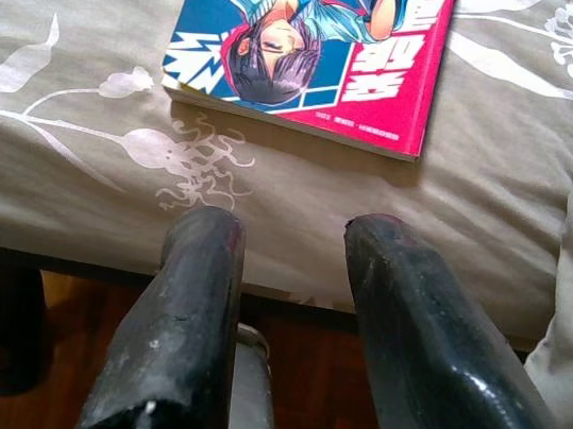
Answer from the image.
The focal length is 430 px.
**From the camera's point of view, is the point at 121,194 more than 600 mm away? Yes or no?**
no

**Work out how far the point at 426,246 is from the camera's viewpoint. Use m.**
0.078 m or so.

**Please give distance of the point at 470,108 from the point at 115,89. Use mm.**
About 198 mm.

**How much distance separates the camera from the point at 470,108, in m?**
The camera is 0.236 m from the point at 470,108.

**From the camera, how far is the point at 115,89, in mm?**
Somewhere near 232 mm.

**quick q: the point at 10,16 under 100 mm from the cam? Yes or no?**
no

